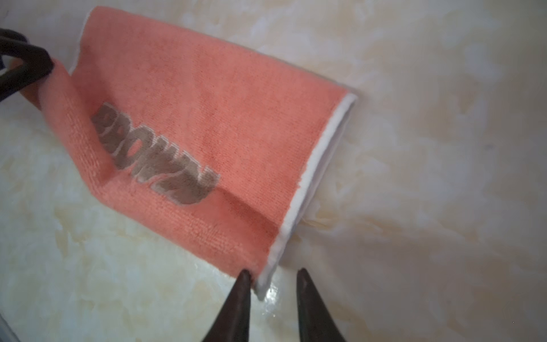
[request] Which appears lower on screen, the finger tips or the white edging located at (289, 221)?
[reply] the finger tips
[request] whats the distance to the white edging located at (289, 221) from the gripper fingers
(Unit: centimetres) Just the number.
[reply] 3.2
